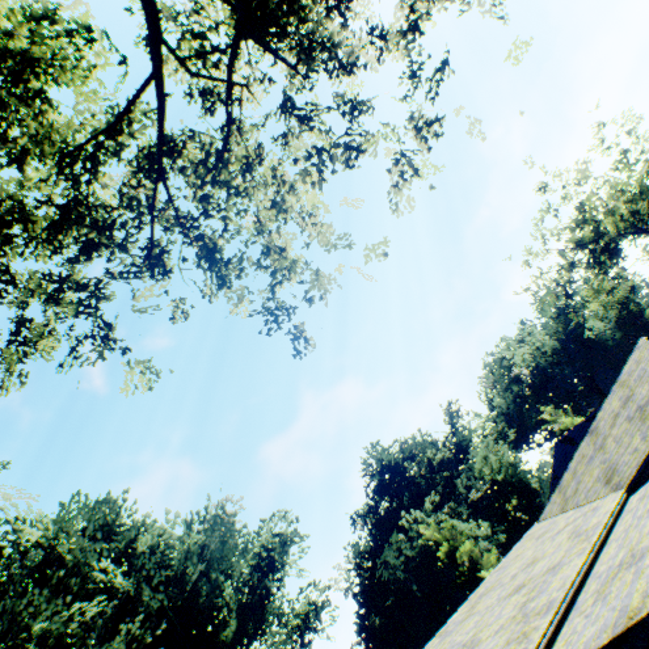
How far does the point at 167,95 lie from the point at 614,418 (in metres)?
19.5

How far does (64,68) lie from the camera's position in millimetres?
9000

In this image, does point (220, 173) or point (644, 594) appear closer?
point (644, 594)

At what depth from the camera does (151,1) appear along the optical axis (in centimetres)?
517

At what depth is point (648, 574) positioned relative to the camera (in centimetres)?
634

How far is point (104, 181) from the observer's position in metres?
10.8

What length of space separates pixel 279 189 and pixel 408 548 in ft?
133

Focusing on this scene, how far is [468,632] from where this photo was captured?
11.3 m

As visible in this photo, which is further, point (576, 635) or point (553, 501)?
point (553, 501)

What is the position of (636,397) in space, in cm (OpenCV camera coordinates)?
(1211, 284, 1553)

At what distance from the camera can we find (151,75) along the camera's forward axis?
6009mm

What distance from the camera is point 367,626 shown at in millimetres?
42151

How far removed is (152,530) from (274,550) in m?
9.85

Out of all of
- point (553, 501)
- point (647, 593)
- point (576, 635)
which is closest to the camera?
point (647, 593)

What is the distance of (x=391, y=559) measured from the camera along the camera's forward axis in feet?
132

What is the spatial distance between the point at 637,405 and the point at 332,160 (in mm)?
15118

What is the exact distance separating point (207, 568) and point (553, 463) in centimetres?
3061

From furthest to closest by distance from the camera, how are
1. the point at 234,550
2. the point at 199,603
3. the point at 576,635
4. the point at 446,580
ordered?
the point at 446,580 > the point at 234,550 > the point at 199,603 > the point at 576,635

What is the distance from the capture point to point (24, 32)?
8.05 meters

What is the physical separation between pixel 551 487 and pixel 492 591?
28.1 m

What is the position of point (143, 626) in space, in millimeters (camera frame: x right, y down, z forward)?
(-12261, 20645, 29296)

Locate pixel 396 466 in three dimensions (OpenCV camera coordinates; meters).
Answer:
(9.42, 18.19, 53.24)
